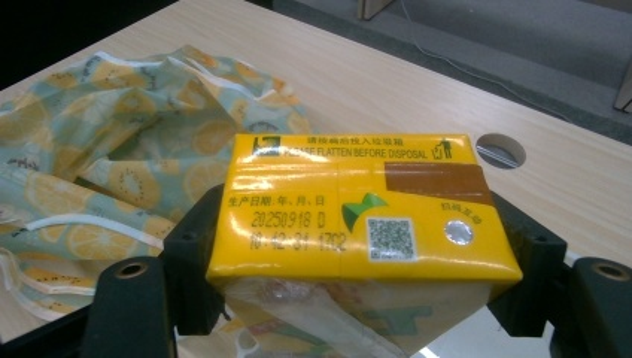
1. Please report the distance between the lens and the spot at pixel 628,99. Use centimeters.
about 135.9 cm
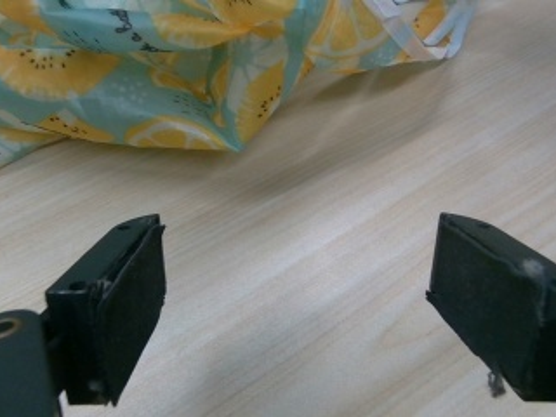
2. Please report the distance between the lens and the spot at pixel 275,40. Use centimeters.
about 15.1 cm
